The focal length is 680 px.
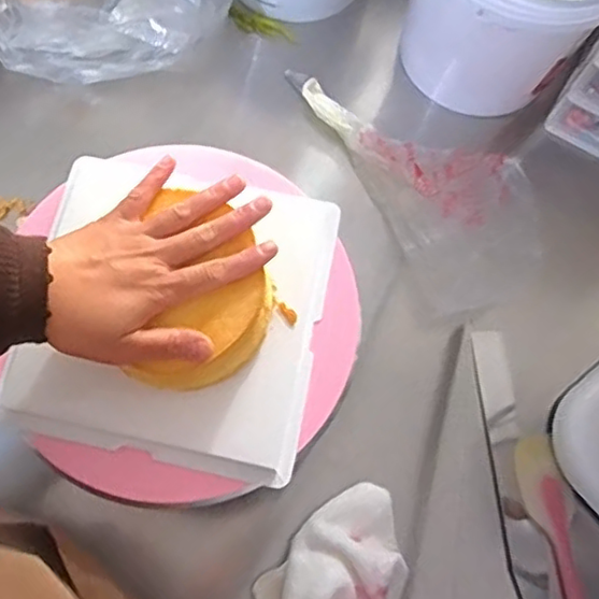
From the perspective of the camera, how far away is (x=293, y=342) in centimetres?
52.4

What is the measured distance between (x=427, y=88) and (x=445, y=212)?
0.175m

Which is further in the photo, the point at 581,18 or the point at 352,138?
the point at 352,138

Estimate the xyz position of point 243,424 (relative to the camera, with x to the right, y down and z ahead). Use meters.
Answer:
(-0.042, 0.092, 0.503)

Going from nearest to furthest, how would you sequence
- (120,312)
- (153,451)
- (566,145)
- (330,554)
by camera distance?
1. (120,312)
2. (153,451)
3. (330,554)
4. (566,145)

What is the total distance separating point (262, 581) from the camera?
0.591 m

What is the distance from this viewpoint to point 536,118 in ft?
2.602

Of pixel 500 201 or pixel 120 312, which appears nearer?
pixel 120 312

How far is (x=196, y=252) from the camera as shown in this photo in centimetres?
46.5

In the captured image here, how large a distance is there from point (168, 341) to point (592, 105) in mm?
511

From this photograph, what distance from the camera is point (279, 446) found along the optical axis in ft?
1.652

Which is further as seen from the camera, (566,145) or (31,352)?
(566,145)

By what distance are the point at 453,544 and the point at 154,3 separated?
79.0 centimetres

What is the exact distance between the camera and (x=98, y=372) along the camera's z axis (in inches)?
19.93

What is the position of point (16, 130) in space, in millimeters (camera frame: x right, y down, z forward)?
(-347, -207, 799)

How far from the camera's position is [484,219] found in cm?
70.2

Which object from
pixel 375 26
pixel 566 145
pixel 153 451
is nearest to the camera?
pixel 153 451

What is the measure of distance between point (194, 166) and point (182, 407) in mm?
205

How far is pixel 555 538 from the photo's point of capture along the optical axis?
0.634 metres

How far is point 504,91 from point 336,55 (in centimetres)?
29.9

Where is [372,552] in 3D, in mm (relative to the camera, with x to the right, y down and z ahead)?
(59, 208, 578)

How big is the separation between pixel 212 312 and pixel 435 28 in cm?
41.3

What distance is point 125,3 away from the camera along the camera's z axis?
64.6cm
